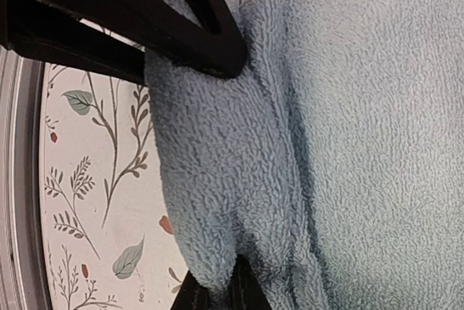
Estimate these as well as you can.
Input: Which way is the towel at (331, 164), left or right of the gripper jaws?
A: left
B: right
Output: B
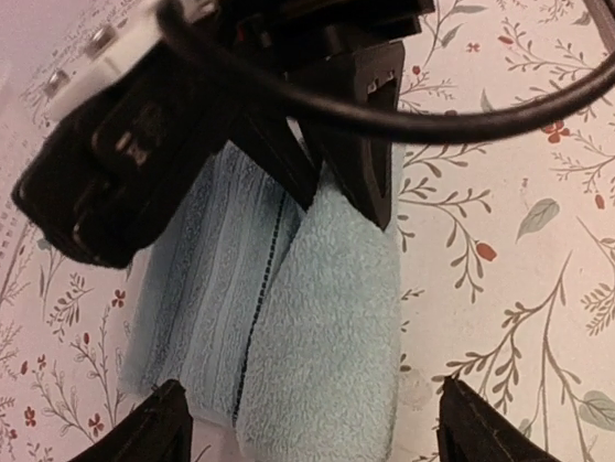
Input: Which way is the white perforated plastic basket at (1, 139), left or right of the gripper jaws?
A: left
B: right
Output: A
